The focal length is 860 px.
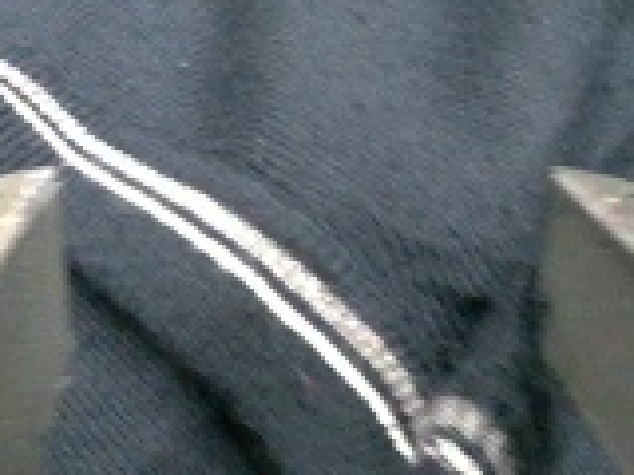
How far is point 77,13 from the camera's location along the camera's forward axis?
0.547 ft

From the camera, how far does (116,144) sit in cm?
13.7

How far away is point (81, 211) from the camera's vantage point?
127 millimetres

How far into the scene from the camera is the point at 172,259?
12.2 centimetres

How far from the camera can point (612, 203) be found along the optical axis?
10.0cm
